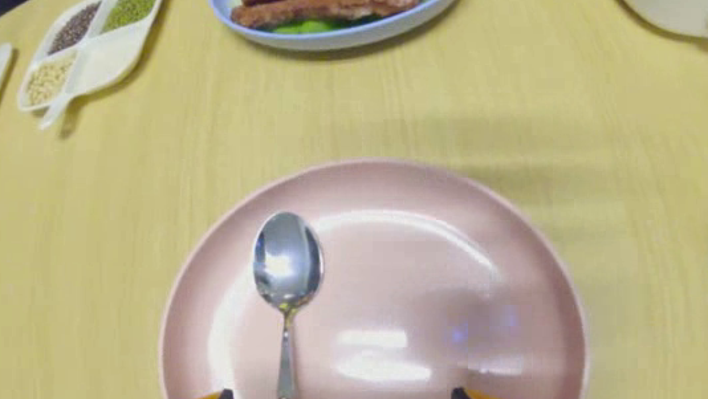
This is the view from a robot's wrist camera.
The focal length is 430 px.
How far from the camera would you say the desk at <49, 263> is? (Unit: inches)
9.5 in

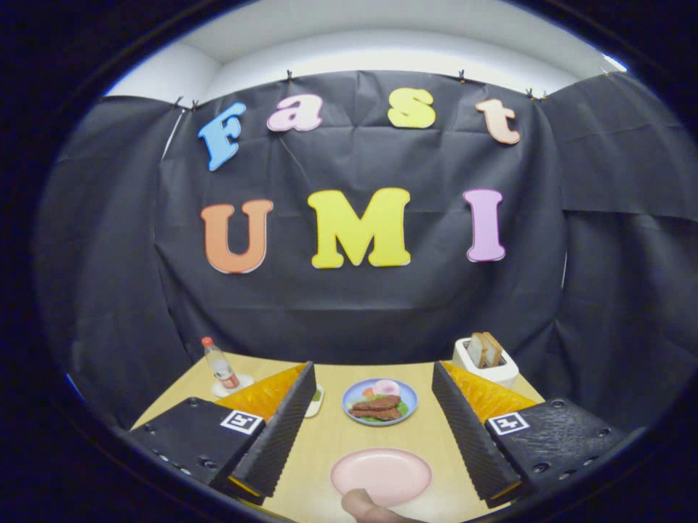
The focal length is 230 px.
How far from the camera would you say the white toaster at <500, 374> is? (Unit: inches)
14.5 in

